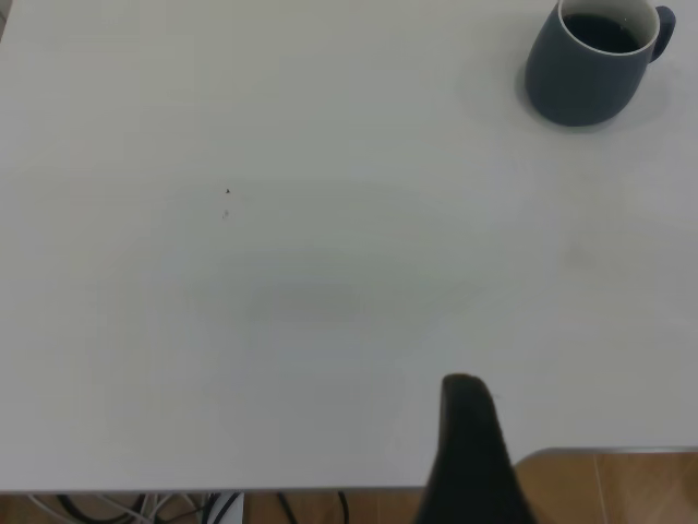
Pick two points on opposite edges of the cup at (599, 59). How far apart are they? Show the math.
True span ≈ 9.0 cm
Opposite edges: (541, 28), (640, 81)
Span in pixels = √((640 − 541)² + (81 − 28)²) = 112 px
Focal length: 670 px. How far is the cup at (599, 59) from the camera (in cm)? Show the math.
Depth = focal length × true span ÷ span in pixels = 670 × 9.0 ÷ 112 = 53.8 cm
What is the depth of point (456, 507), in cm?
8.9
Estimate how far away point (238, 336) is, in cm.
50.7
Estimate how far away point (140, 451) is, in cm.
46.9
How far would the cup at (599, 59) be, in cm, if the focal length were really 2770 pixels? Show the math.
Depth = focal length × true span ÷ span in pixels = 2770 × 9.0 ÷ 112 = 222.6 cm
